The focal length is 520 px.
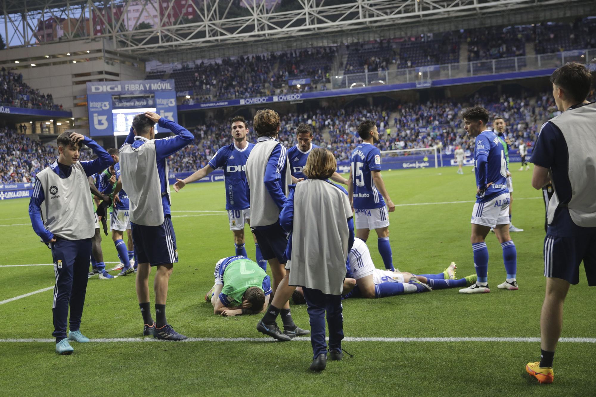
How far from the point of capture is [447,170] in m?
34.3

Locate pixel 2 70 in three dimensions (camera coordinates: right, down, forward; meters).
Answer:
(-28.16, -12.21, 49.66)

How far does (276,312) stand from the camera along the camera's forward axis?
16.7 feet

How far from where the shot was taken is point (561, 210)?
3.71 meters

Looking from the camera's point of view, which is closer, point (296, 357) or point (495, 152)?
point (296, 357)

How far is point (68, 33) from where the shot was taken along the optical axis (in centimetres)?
5372

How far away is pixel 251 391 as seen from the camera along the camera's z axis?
391cm

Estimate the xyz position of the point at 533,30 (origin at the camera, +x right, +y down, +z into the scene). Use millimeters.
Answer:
(21968, -15646, 48594)

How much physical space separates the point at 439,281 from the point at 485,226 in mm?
965

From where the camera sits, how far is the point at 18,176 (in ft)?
135

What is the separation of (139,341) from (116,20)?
177ft

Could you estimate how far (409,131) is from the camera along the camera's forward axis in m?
47.0

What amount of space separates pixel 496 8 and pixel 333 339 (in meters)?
47.0

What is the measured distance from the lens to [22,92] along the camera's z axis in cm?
5012

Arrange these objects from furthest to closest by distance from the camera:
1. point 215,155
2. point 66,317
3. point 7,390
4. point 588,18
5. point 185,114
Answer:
point 185,114, point 588,18, point 215,155, point 66,317, point 7,390

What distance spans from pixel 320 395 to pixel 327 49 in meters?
53.5

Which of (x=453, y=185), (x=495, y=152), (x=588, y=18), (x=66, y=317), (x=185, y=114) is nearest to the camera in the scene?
(x=66, y=317)

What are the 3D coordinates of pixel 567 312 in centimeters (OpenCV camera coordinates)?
(281, 119, 544)

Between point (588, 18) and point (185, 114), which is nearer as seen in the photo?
point (588, 18)

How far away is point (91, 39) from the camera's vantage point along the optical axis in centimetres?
5256

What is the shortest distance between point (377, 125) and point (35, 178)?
45456 mm

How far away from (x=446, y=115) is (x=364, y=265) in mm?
43608

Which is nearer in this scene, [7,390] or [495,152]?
[7,390]
